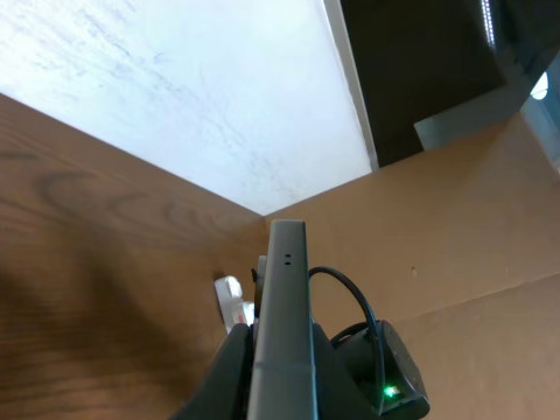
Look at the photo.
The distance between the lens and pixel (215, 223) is 831 millimeters.
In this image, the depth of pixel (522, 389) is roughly 868 millimeters.
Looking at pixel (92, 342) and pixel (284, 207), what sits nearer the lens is pixel (92, 342).
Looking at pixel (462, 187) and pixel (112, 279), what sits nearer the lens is pixel (112, 279).
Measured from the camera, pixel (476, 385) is 901 millimeters away.
